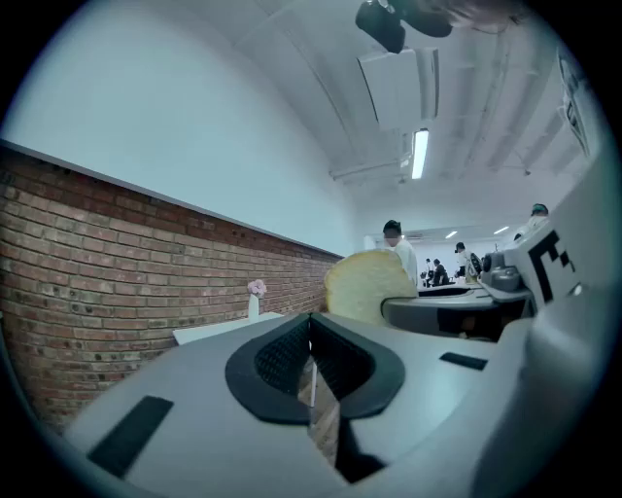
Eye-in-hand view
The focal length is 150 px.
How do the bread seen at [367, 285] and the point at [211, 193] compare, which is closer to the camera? The bread seen at [367, 285].
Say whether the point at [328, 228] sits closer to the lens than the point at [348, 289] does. Nope.
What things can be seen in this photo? Gripper jaws, a bread slice, a pink flower, a wall, ceiling lights and people.
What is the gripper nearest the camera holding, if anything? Nothing, it looks empty.
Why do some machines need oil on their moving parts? Oil reduces friction, so the parts move smoothly and wear out more slowly.
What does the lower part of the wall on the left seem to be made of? It seems to be made of reddish-brown bricks.
